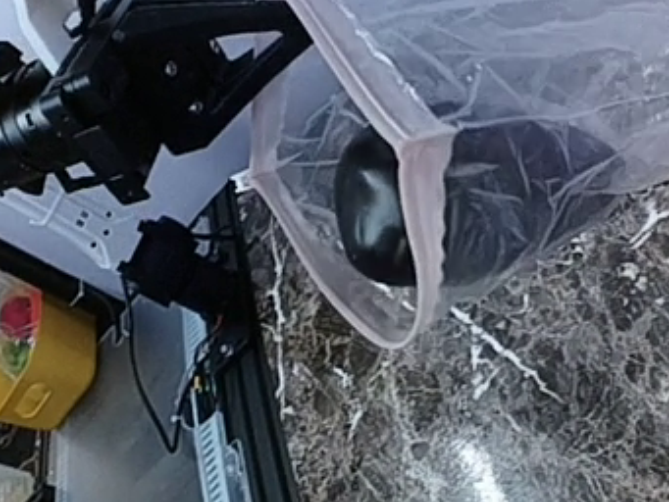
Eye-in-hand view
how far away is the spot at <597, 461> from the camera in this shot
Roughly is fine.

Approximately 38cm.

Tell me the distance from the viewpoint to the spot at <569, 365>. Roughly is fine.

Approximately 42cm.

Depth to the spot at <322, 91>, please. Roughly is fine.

Approximately 29cm.

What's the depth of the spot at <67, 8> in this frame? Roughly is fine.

Approximately 26cm.

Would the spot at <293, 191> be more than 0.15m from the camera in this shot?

Yes.

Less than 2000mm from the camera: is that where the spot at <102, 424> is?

Yes.

